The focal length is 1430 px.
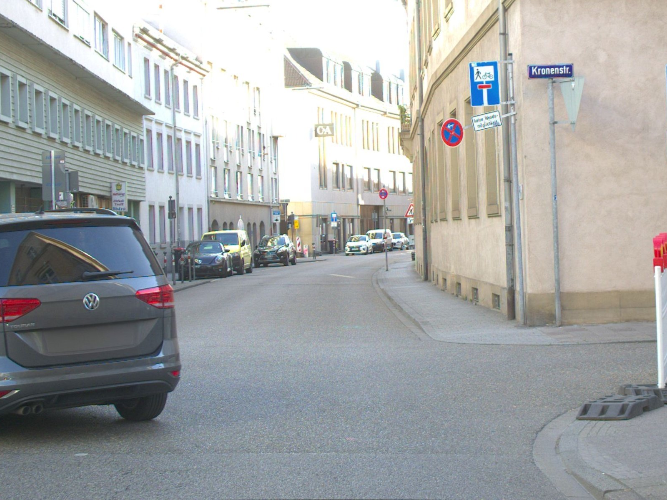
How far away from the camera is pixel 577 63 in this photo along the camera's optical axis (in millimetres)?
20308

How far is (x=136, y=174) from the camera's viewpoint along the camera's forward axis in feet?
167

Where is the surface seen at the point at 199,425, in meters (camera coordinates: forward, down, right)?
(10.86, 1.33, -1.01)

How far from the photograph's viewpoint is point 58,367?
951cm

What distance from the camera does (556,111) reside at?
20.3 metres

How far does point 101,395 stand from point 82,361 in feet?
0.87

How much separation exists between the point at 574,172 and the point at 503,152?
4.18 meters

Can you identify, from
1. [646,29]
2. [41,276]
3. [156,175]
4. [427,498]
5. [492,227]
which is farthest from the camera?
[156,175]

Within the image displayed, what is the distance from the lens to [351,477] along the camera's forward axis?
8566 millimetres

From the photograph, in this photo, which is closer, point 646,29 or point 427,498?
point 427,498

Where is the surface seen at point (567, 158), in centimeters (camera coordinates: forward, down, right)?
(2015, -128, 330)

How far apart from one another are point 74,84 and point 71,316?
3114cm

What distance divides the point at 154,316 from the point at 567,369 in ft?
18.9

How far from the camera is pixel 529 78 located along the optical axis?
20.7m

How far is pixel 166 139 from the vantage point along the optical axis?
5949cm

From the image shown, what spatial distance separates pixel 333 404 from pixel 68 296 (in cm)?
294

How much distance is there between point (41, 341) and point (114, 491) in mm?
1626

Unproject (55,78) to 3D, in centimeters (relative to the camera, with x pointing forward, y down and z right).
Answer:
(3730, -444, -727)

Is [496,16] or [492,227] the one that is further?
[492,227]

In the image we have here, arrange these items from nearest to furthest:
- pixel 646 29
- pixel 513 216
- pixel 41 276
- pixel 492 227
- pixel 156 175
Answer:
pixel 41 276 → pixel 646 29 → pixel 513 216 → pixel 492 227 → pixel 156 175

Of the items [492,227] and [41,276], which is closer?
[41,276]

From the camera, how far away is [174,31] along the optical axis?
218 feet

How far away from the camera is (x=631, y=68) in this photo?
20.3 m
